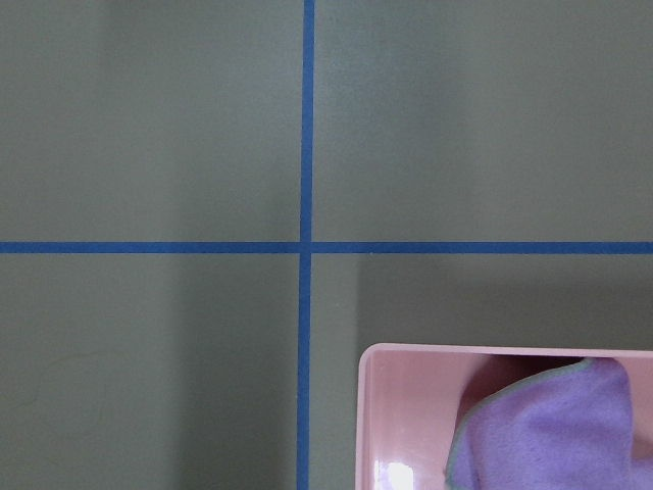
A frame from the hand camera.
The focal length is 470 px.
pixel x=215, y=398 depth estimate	39.3 centimeters
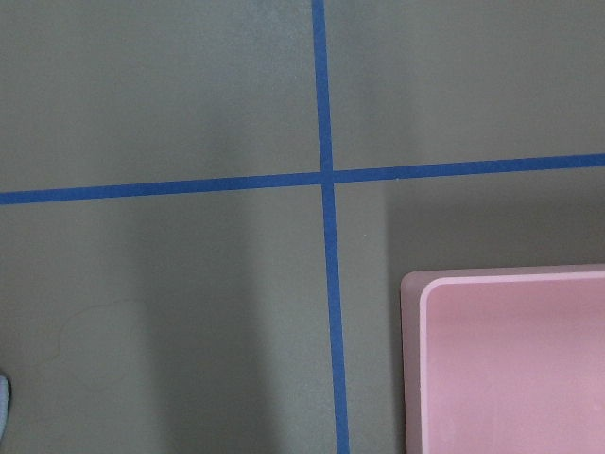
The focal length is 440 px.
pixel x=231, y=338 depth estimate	35.7 centimeters
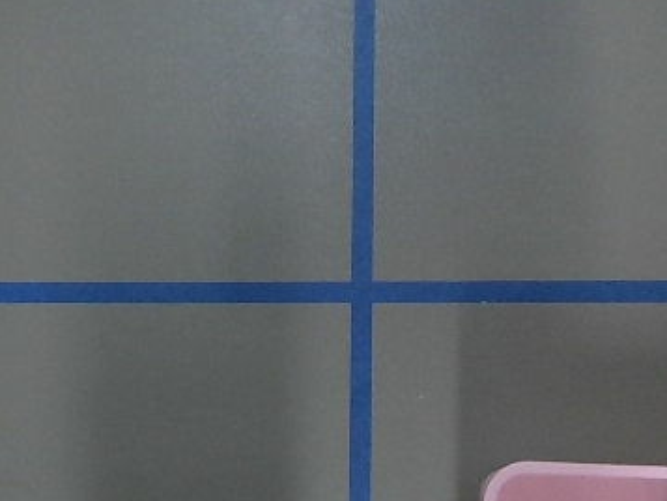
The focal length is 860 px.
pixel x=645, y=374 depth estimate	38.7 centimeters
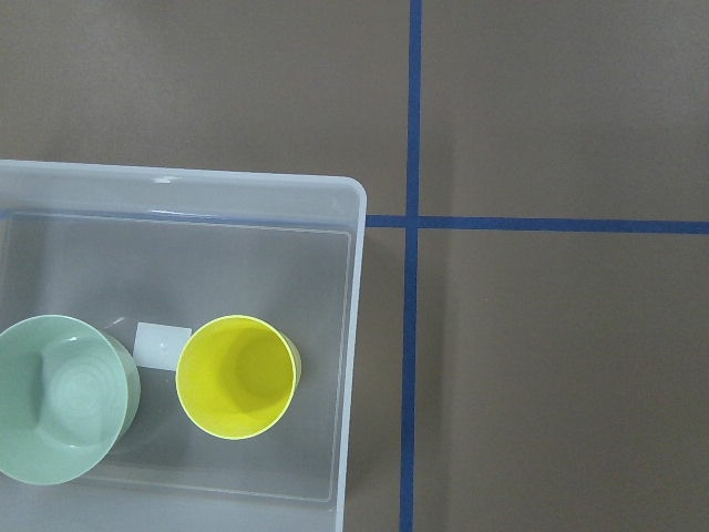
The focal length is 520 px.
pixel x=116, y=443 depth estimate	41.0 centimeters
